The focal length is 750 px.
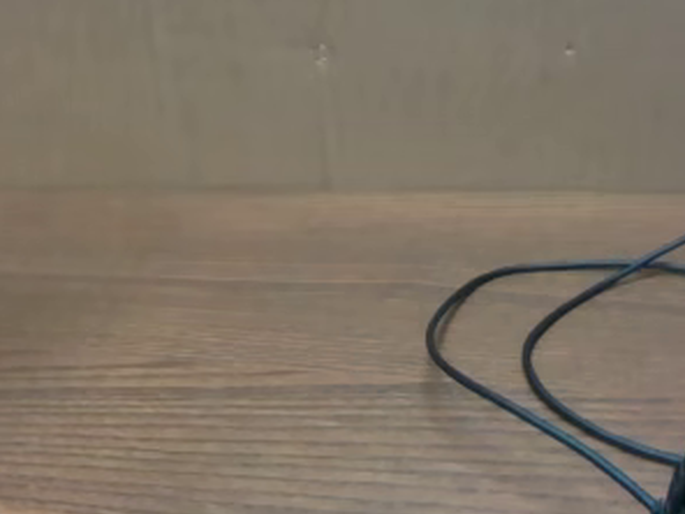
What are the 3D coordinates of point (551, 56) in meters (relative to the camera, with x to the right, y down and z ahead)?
(0.158, -0.152, 0.569)

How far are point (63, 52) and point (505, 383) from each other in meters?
0.481

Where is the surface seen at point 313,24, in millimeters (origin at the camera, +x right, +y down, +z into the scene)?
(-24, -187, 594)

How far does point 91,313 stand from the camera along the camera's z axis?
50.4cm

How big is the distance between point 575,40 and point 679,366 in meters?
0.265

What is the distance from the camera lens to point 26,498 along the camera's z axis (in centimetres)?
36.0

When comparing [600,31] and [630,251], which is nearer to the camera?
[630,251]

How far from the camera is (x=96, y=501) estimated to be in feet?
1.166

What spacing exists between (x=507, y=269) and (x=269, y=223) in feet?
0.648

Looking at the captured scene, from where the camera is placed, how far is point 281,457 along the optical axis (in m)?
0.374

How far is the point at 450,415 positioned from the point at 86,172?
1.505 feet

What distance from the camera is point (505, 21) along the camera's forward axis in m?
0.564

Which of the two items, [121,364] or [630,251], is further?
[630,251]

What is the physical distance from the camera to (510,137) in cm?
60.4

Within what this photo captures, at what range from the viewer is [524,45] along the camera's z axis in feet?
1.866

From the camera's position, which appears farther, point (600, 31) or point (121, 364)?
point (600, 31)

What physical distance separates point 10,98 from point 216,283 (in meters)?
0.319

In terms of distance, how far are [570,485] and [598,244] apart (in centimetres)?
23.1

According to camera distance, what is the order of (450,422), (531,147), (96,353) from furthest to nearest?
(531,147) → (96,353) → (450,422)

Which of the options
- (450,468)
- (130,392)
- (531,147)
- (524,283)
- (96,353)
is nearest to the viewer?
(450,468)

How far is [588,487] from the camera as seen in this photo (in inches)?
13.49

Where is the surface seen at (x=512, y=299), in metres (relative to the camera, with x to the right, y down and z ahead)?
(0.106, 0.026, 0.479)

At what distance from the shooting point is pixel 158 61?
635 mm
